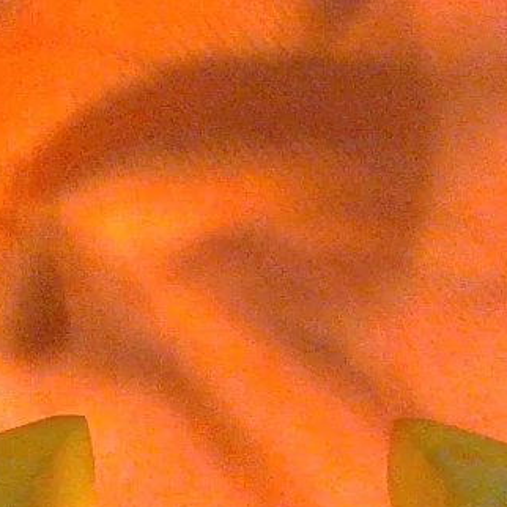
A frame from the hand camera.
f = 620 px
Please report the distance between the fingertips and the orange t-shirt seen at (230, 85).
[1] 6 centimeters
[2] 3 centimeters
1
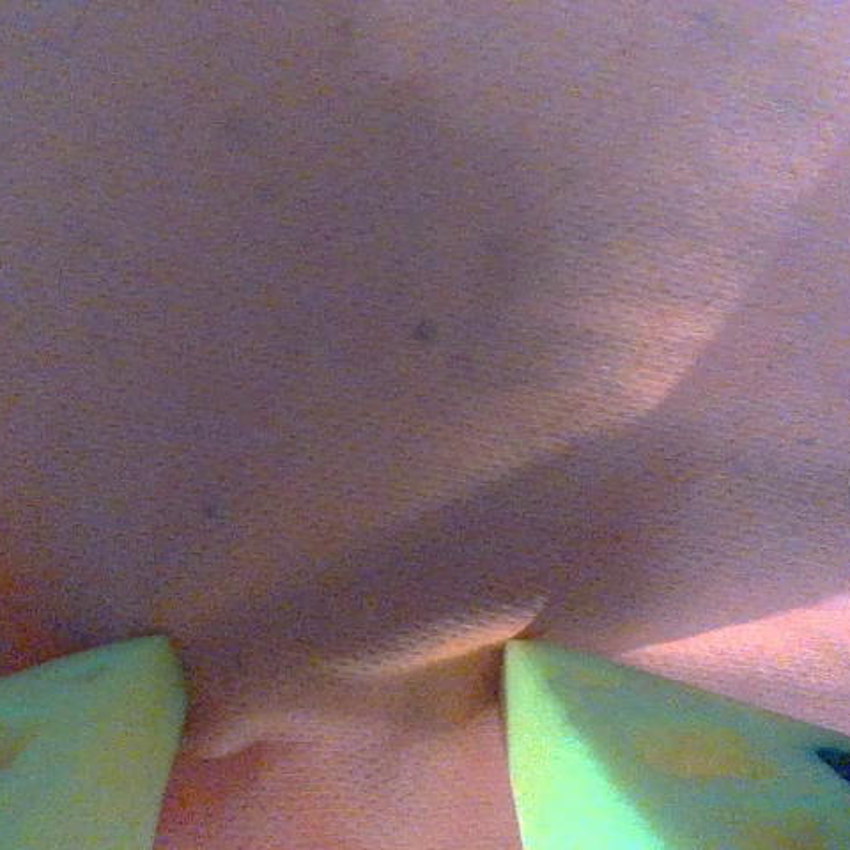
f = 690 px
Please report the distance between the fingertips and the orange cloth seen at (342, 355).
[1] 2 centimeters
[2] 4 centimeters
2
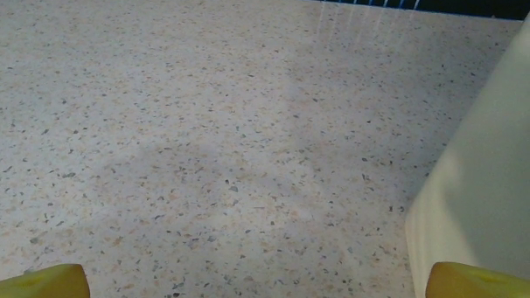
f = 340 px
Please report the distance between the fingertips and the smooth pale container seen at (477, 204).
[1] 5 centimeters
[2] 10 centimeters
2
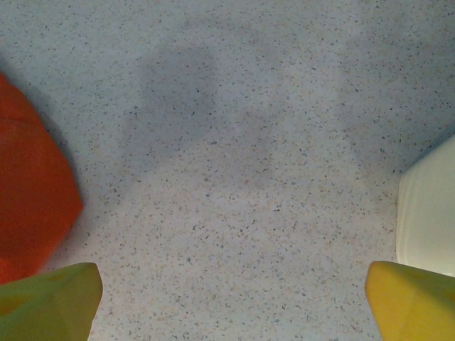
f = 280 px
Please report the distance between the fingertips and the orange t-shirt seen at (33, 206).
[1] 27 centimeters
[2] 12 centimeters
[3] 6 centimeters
1
